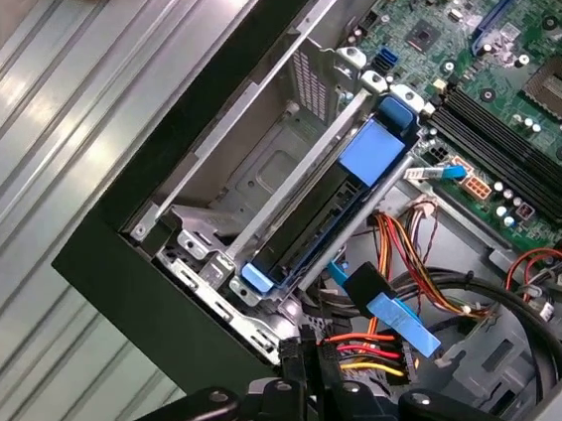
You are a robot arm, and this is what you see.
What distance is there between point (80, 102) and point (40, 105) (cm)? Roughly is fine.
Looks like 4 cm.

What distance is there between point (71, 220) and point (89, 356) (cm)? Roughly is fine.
Looks like 13 cm.

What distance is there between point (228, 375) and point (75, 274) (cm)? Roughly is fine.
Looks like 9 cm.

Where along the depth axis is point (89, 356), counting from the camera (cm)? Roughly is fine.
Somewhere near 37 cm.

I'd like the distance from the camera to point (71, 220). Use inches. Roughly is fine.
Point (71, 220) sits about 15 in away.

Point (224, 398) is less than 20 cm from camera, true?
yes

